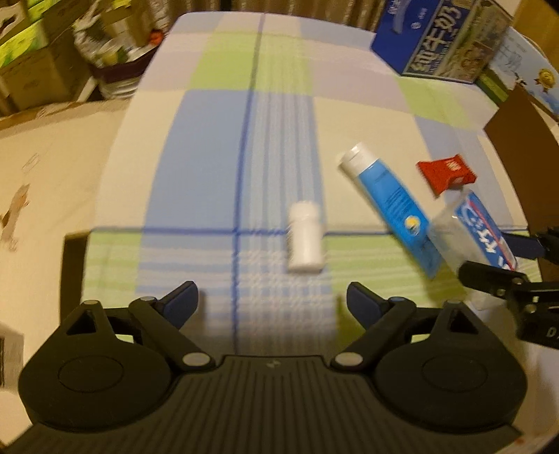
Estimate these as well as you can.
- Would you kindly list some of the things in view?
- Black gripper, patterned cloth, white cylinder, blue stick-like object, small red item
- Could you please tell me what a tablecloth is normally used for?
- It is normally used to cover and protect a table.
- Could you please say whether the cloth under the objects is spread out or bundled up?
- It is spread out flat.
- depth of the spot at (478, 209)
- 152 millimetres.
- What depth would a depth sensor at the camera report for the point at (447, 173)?
- 230 millimetres.
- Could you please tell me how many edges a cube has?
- Twelve edges
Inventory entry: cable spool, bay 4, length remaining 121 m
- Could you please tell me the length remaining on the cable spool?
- 121 m
